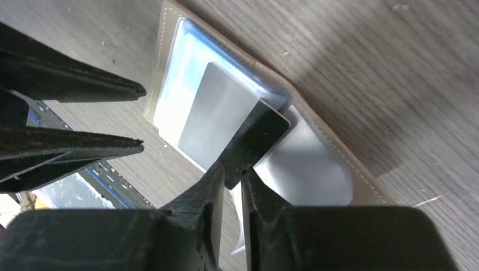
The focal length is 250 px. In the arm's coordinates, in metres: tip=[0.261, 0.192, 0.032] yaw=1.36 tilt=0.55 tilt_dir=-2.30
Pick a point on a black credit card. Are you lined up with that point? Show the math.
Black credit card: at (257, 138)
Where the gripper would land: (236, 162)
Gap right in the image ~ 0.013 m
Gap up in the image ~ 0.022 m
Image right, in the arm's axes = (cos(yaw), sin(yaw)) = (cos(1.36), sin(1.36)) = (0.209, 0.978)
Image up, in the arm's axes = (-sin(yaw), cos(yaw)) = (-0.978, 0.209)
Move = gap right * image right + gap up * image up = 0.013 * (0.209, 0.978) + 0.022 * (-0.978, 0.209) = (-0.019, 0.017) m
New position = tip + move = (0.261, 0.192) + (-0.019, 0.017) = (0.242, 0.209) m
Length of the move = sqrt((-0.019)**2 + 0.017**2) = 0.025 m
Lined up (within 0.02 m)? 0.025 >= 0.02, so no
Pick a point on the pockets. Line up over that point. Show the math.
Pockets: at (214, 116)
Where the gripper would land: (236, 162)
Gap right in the image ~ -0.015 m
Gap up in the image ~ 0.028 m
Image right, in the arm's axes = (cos(yaw), sin(yaw)) = (cos(1.36), sin(1.36)) = (0.209, 0.978)
Image up, in the arm's axes = (-sin(yaw), cos(yaw)) = (-0.978, 0.209)
Move = gap right * image right + gap up * image up = -0.015 * (0.209, 0.978) + 0.028 * (-0.978, 0.209) = (-0.031, -0.009) m
New position = tip + move = (0.261, 0.192) + (-0.031, -0.009) = (0.230, 0.183) m
Length of the move = sqrt((-0.031)**2 + (-0.009)**2) = 0.032 m
Lined up already (within 0.02 m)? 0.032 >= 0.02, so no
